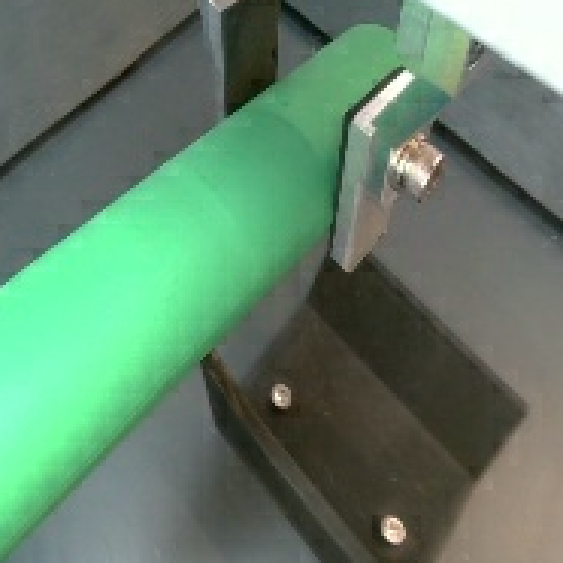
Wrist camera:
[request] Depth estimate for the surface at x=292, y=28, please. A rough figure will do.
[reply] The camera is 398 mm from the surface at x=292, y=28.
[request] Would you say the surface at x=174, y=325 or the surface at x=189, y=519 is farther from the camera?
[reply] The surface at x=189, y=519 sits farther back.
[request] How far into the scene is the surface at x=449, y=207, counting from the camera? A rough figure will do.
[reply] Somewhere near 328 mm.
[request] Is the surface at x=222, y=286 less than 60 mm out from the lens? True or false?
[reply] false
